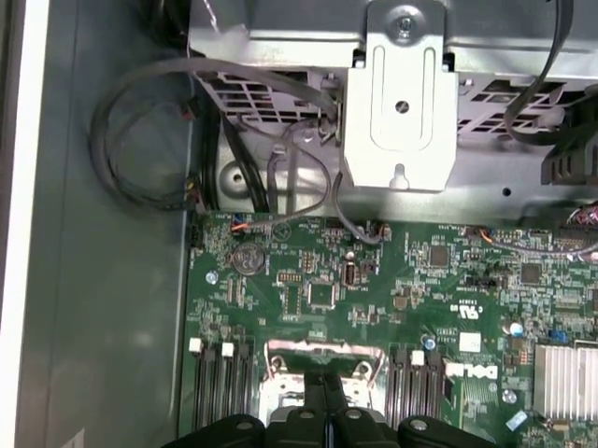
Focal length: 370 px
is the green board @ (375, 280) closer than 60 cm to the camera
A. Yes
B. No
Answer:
A.
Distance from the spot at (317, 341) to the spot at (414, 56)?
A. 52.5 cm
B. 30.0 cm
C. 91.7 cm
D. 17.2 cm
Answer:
D.
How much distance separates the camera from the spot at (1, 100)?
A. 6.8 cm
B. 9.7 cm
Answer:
B.
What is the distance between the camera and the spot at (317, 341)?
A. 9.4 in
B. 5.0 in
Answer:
A.
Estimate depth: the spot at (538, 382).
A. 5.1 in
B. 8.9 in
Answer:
B.
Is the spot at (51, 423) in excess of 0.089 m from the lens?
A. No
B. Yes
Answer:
B.
